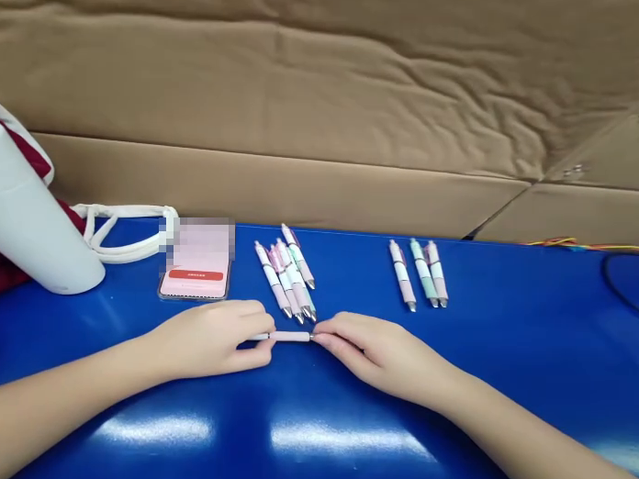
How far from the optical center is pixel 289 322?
0.30 meters

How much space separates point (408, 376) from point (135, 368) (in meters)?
0.21

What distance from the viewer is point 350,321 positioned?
0.27 metres

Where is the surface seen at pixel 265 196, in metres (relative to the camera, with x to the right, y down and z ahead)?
(-0.077, -0.079, 0.409)

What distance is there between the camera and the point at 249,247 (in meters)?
0.38

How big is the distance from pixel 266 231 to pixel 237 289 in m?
0.13

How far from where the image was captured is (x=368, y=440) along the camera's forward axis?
232 mm

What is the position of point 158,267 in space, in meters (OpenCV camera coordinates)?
(-0.199, 0.045, 0.324)

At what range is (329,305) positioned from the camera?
12.96 inches

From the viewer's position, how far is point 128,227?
364mm

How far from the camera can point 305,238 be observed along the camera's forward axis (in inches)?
16.54

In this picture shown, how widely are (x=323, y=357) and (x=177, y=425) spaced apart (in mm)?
145

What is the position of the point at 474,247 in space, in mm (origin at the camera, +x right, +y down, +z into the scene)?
(225, 21, 516)

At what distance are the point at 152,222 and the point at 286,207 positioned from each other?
0.20 m

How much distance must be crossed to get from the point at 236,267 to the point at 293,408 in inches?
8.01

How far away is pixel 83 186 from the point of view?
33.1 centimetres

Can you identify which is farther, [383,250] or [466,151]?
[383,250]

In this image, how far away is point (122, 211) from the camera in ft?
1.18

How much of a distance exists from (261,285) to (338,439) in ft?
0.65
